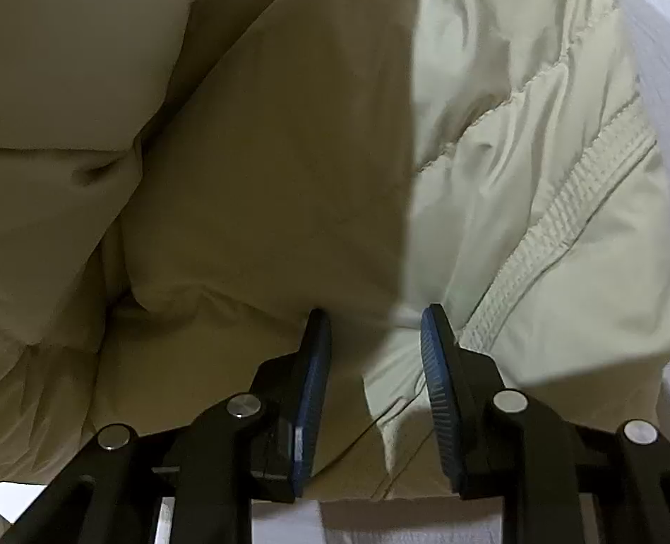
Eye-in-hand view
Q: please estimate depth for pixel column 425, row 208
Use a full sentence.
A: Pixel column 425, row 208 appears at a camera distance of 109 mm.
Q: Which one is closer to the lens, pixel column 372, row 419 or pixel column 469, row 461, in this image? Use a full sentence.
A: Pixel column 372, row 419 and pixel column 469, row 461 differ in depth, and the closer of them is pixel column 469, row 461.
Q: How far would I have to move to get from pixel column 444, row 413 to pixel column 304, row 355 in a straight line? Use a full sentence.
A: From pixel column 444, row 413 to pixel column 304, row 355 it is 33 mm.
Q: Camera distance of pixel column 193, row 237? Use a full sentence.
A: The distance between the lens and pixel column 193, row 237 is 119 mm.
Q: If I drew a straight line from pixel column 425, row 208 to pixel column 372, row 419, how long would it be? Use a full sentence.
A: Taking depth into account, pixel column 425, row 208 and pixel column 372, row 419 are 59 mm apart.
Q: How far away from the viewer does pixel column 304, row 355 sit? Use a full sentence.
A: From the viewpoint of this photo, pixel column 304, row 355 is 97 mm away.
